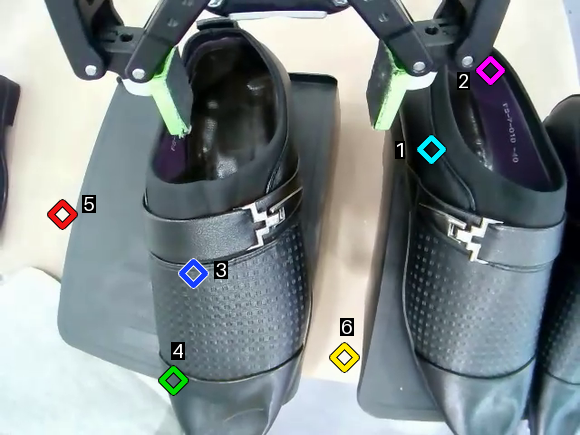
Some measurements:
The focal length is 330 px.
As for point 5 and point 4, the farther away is point 5.
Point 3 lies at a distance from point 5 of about 0.315 meters.
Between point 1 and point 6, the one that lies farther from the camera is point 6.
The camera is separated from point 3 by 0.156 meters.
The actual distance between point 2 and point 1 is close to 0.076 meters.
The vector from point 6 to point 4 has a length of 0.190 meters.
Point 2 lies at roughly 0.166 meters from the camera.
